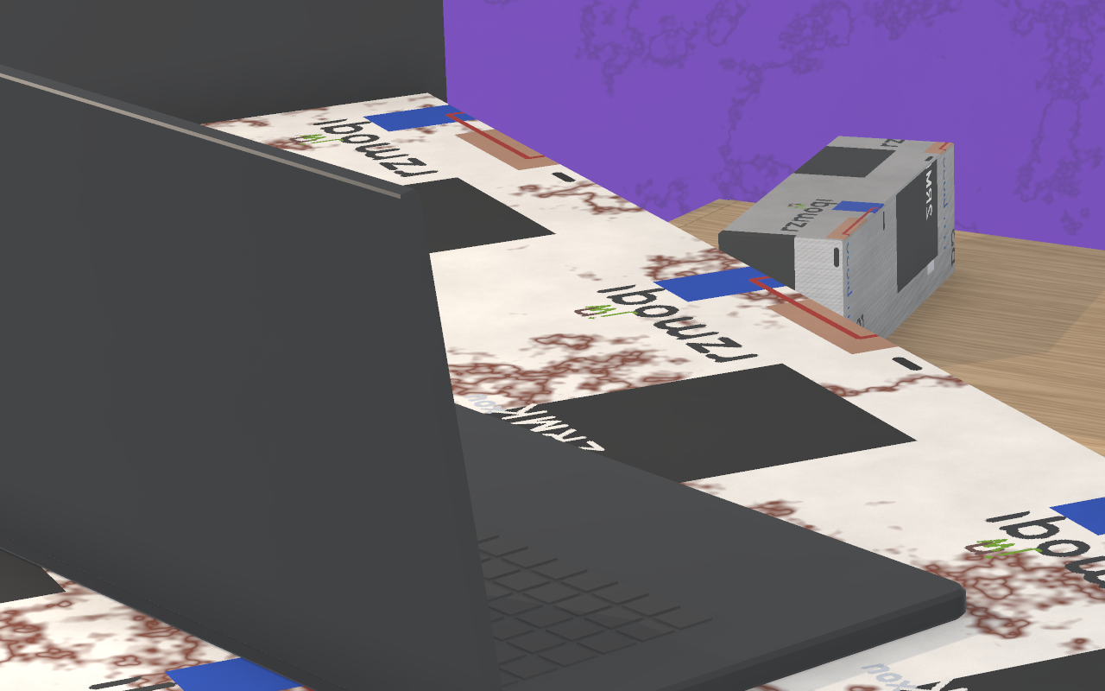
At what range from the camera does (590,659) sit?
169.5cm

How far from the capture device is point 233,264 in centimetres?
164.0

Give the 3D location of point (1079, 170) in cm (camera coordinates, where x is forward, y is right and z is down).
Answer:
(417.4, 48.8, -16.2)

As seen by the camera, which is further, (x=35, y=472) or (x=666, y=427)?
(x=666, y=427)

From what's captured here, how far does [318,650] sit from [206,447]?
0.088 metres

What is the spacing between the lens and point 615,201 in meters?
2.367

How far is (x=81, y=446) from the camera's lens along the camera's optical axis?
5.850ft

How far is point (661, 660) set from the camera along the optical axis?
1.691 meters

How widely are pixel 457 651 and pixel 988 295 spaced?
1.004 metres

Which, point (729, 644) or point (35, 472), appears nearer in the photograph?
point (729, 644)

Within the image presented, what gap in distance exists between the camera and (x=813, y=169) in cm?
254.2

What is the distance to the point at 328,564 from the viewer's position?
1.662m

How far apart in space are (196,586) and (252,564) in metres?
0.049

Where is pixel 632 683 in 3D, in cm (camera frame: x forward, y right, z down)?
(166.9, 3.0, 12.5)

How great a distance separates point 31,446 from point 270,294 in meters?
0.227

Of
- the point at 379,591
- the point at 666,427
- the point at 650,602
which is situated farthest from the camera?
the point at 666,427

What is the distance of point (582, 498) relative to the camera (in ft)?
6.145
